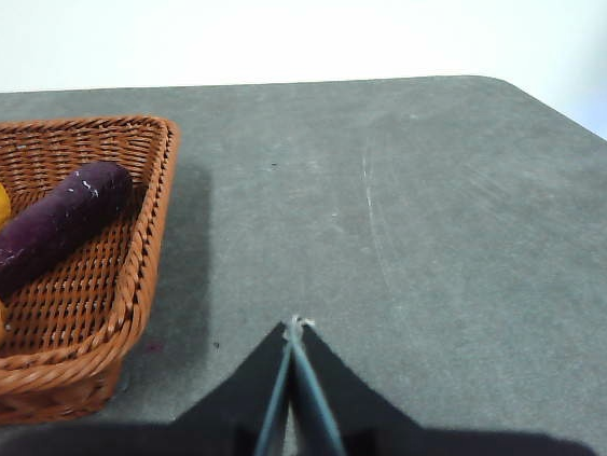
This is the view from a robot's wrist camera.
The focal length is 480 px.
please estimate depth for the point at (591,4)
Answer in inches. 28.1
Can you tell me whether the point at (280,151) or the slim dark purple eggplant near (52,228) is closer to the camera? slim dark purple eggplant near (52,228)
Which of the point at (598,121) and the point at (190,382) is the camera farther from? point at (598,121)
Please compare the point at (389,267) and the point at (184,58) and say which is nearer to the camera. point at (389,267)
